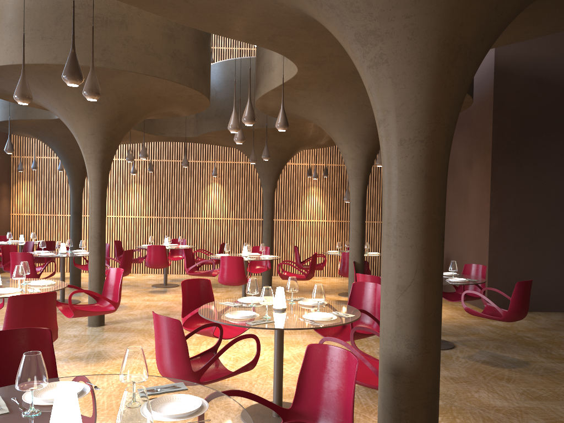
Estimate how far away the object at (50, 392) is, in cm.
260.4
